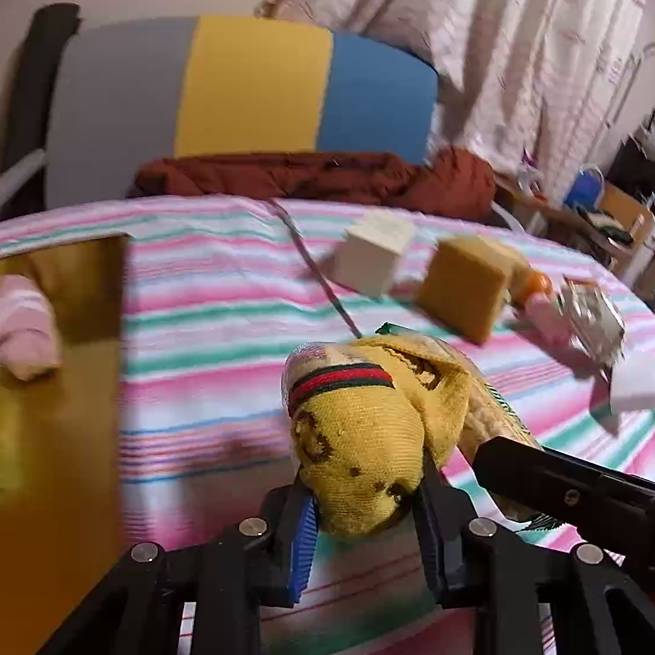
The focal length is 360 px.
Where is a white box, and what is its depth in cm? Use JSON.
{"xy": [372, 247], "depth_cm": 28.7}
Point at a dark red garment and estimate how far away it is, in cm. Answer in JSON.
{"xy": [457, 186], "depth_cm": 57.1}
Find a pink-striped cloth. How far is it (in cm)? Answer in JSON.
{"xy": [221, 293], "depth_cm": 26.4}
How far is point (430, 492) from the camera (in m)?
0.10
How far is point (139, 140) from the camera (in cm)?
62.4
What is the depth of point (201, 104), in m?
0.65
